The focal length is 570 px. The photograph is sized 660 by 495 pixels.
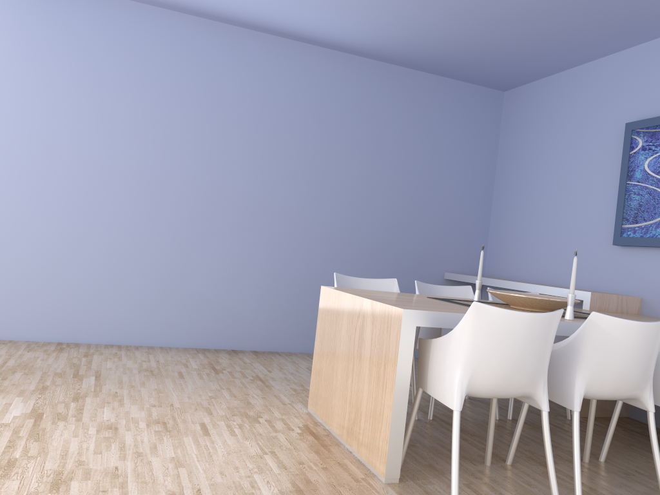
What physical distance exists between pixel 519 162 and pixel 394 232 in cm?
136

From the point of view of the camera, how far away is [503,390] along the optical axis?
227cm

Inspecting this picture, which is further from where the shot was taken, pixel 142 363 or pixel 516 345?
pixel 142 363

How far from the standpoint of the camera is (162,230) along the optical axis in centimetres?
461

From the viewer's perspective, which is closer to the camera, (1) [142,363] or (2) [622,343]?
(2) [622,343]

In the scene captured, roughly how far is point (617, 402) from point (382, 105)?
10.8ft

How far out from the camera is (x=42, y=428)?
253 centimetres

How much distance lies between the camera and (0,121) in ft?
13.7

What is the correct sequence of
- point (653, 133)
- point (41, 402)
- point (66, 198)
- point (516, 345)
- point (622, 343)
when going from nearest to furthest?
1. point (516, 345)
2. point (622, 343)
3. point (41, 402)
4. point (653, 133)
5. point (66, 198)

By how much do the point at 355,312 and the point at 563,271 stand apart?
2.64 m

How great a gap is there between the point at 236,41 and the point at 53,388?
306 cm

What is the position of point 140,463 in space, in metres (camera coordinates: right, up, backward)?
(-0.75, -0.86, -2.27)

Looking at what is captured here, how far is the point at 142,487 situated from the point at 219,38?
3716 millimetres

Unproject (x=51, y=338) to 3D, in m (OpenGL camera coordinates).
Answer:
(-2.12, -0.69, -4.35)

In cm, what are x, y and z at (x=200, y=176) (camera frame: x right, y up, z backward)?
(-107, 58, -470)

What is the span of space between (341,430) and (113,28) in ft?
11.6

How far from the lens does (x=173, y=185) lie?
4624mm

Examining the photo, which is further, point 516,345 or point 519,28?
point 519,28

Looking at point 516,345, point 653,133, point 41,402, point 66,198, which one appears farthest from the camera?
point 66,198

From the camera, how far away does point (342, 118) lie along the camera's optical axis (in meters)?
5.12

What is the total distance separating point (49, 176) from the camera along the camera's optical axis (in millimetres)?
4303

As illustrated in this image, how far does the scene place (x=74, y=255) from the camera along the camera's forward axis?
4.38m

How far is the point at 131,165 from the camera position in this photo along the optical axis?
4.50 m
